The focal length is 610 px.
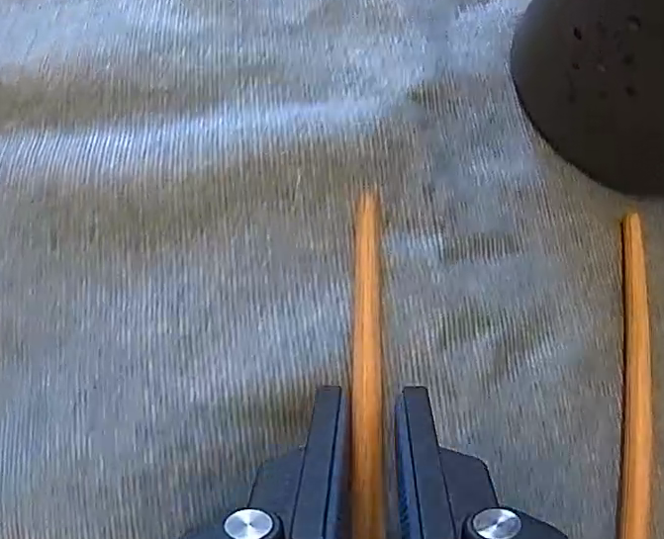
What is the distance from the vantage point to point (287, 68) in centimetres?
16.4

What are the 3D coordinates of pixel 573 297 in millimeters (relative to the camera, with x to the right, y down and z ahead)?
(61, 7, 146)

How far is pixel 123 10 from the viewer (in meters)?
0.166

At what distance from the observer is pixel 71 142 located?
14.8 cm

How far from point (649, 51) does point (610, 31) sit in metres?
0.011

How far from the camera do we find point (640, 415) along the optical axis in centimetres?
13.3

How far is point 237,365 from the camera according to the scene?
0.132 metres

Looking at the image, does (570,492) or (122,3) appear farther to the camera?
(122,3)

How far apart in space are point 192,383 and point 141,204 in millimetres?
46

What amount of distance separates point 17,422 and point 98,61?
100 millimetres

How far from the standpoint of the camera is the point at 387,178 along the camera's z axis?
15.3 cm

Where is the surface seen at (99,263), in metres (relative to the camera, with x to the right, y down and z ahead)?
(-0.056, -0.001, 0.138)

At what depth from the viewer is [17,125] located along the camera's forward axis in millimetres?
149

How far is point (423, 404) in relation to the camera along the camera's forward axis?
0.114 metres

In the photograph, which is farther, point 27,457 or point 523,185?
point 523,185

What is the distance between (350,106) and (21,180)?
9.0 cm

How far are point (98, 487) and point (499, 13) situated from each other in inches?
6.98

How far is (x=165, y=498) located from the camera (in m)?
0.120

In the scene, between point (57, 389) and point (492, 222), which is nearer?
point (57, 389)

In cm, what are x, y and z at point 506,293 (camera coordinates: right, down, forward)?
(4.2, 0.6, 14.5)

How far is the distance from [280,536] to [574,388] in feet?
0.289
